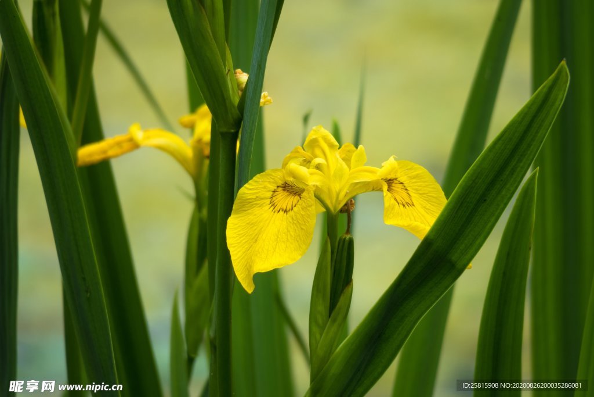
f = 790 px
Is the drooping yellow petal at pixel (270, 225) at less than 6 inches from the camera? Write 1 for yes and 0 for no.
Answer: 0
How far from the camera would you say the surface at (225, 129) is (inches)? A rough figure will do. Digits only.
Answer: 13
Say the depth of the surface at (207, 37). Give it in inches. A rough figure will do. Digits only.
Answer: 13
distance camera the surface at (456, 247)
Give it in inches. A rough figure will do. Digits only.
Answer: 13
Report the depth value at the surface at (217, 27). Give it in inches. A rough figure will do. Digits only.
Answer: 13
